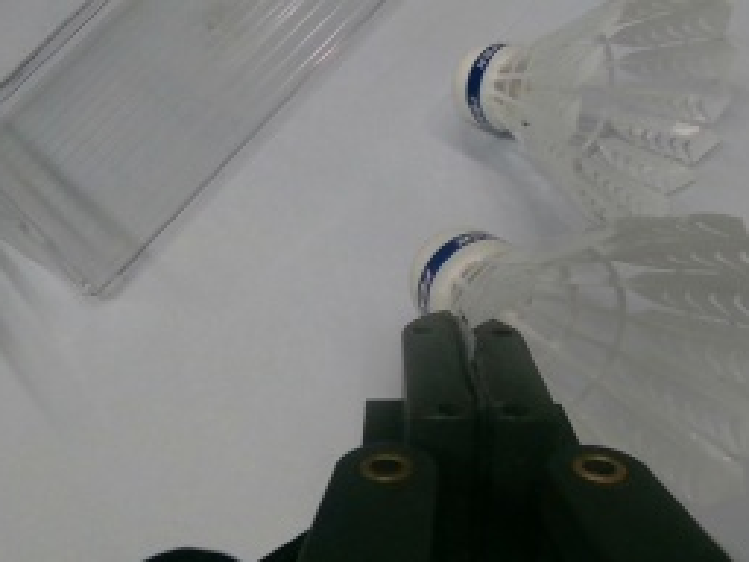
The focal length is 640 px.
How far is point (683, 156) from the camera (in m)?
0.186
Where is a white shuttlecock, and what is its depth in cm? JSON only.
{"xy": [607, 95], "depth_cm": 19.1}
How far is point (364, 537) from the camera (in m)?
0.062
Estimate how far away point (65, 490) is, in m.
0.210
